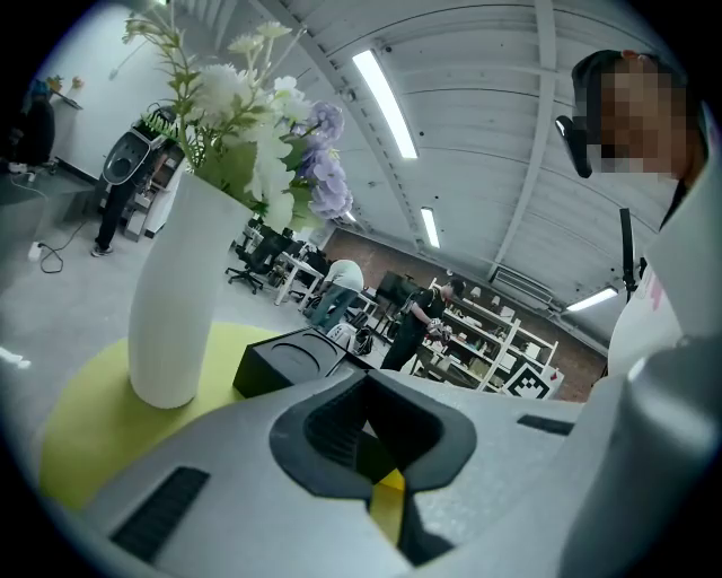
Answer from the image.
If you measured straight from the surface at (306,339) to the surface at (451,207) with a ruler, what would you get?
Options: 2.06 m | 3.32 m
3.32 m
What's the z-distance of the surface at (310,193) from the camera?
Options: 0.30 m | 0.18 m
0.18 m
how far the surface at (434,212) from the surface at (310,193)
Options: 1.96 m | 3.67 m
3.67 m
what is distance between the surface at (341,277) and the surface at (349,161)
Options: 21.35 m | 10.51 m | 5.17 m | 2.55 m
2.55 m
Could you estimate how far the surface at (349,161) is from the camera?
Options: 11.20 m | 5.87 m | 3.08 m
3.08 m
The surface at (449,137): more than 0.68 m from the lens or not?
Options: Yes | No
Yes
camera to the surface at (306,339) distance pls
Options: 0.19 m | 0.11 m | 0.34 m
0.34 m
What is the distance between the camera and the surface at (451,207)?
Options: 6.67 m | 2.72 m | 4.26 m
2.72 m
